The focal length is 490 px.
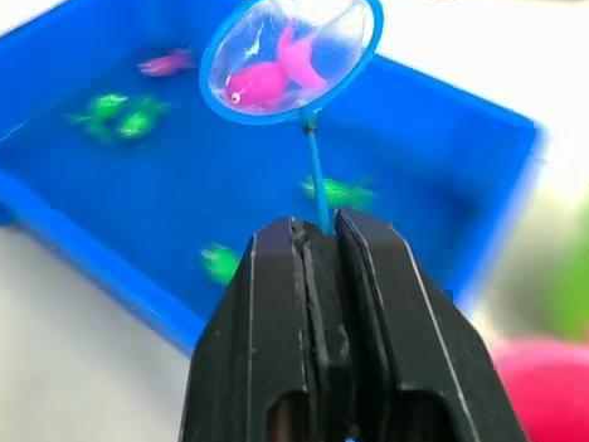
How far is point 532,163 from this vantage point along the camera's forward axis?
23.4 cm

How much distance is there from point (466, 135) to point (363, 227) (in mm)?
215

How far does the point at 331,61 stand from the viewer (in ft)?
0.572

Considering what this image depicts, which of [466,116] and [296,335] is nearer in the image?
[296,335]

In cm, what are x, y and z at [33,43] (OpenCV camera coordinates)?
(-16.0, -10.8, 29.1)

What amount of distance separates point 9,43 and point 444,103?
9.98 inches

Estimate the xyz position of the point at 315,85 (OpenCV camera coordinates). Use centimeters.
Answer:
(0.7, -4.9, 17.5)

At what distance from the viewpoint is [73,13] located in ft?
0.990

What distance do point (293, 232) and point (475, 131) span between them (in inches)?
8.51

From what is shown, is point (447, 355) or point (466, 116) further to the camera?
point (466, 116)

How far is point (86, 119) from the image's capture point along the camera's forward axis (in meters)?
0.322

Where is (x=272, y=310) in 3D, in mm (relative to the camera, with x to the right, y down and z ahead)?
(-3, 11, 63)

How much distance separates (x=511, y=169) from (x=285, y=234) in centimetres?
18.9

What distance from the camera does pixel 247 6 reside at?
7.65 inches

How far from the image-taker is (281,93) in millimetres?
182

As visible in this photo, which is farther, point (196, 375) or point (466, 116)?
point (466, 116)

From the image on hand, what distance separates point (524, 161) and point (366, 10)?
4.34 inches

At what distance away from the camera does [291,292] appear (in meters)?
0.065

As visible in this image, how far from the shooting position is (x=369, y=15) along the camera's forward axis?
0.589 feet

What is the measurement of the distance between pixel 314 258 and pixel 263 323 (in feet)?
0.053

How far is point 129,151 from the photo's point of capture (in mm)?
307
